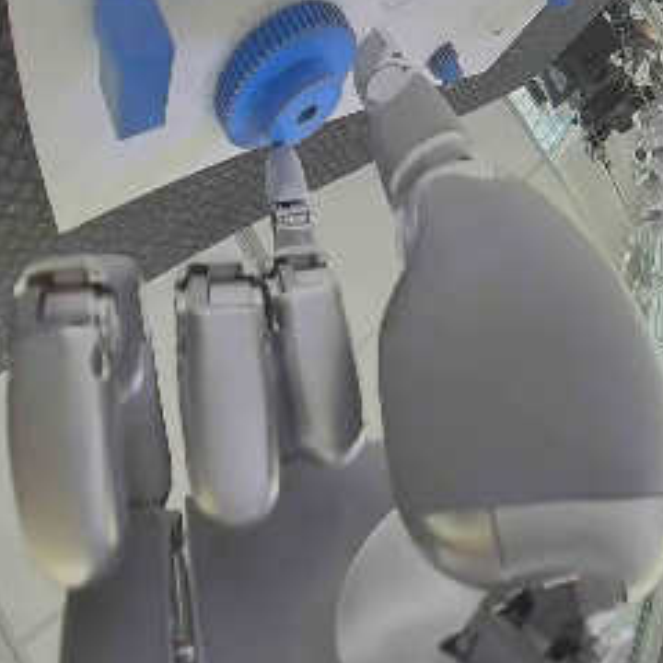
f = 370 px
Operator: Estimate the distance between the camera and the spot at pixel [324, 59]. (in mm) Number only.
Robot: 114
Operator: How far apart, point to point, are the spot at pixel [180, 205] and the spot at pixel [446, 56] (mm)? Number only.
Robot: 175
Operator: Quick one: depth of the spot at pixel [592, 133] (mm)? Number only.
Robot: 1287
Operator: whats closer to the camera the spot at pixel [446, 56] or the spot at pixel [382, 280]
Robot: spot at pixel [446, 56]
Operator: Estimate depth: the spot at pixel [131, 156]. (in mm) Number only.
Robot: 110
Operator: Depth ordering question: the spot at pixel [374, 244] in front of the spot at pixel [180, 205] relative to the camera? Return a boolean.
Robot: false
